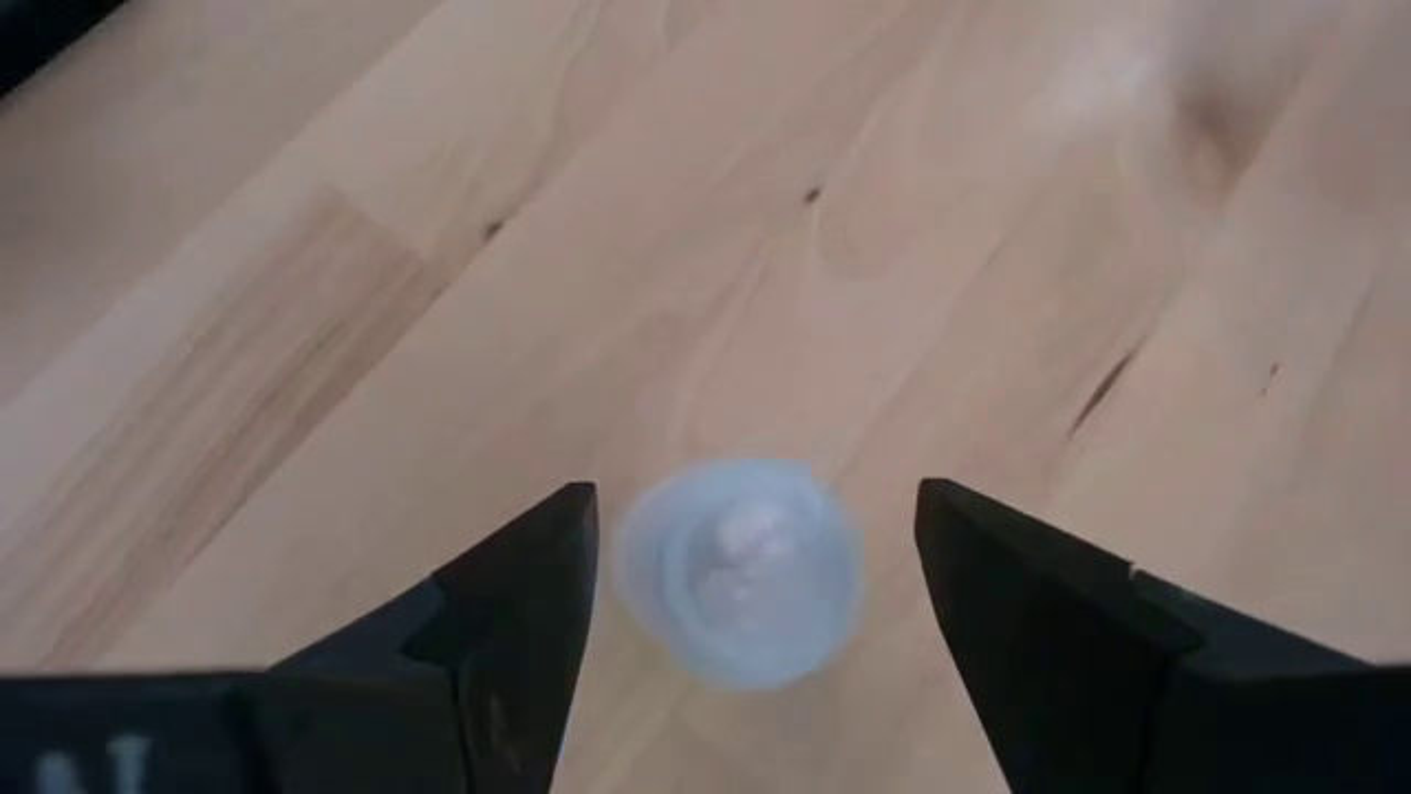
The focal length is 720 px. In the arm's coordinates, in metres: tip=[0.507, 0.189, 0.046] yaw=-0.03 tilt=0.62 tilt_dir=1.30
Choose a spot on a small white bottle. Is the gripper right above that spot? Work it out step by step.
Small white bottle: at (737, 578)
Where the gripper would land: (717, 528)
Gap right in the image: about 0.004 m
Gap up in the image: about -0.011 m
Image right, in the arm's axes = (cos(yaw), sin(yaw)) = (cos(-0.03), sin(-0.03)) = (1.000, -0.030)
Image up, in the arm's axes = (-sin(yaw), cos(yaw)) = (0.030, 1.000)
Move = gap right * image right + gap up * image up = 0.004 * (1.000, -0.030) + (-0.011) * (0.030, 1.000) = (0.004, -0.011) m
New position = tip + move = (0.507, 0.189) + (0.004, -0.011) = (0.511, 0.178) m
Distance to move = sqrt(0.004^2 + (-0.011)^2) = 0.012 m
Lined up (within 0.02 m)? 0.012 < 0.02, so yes
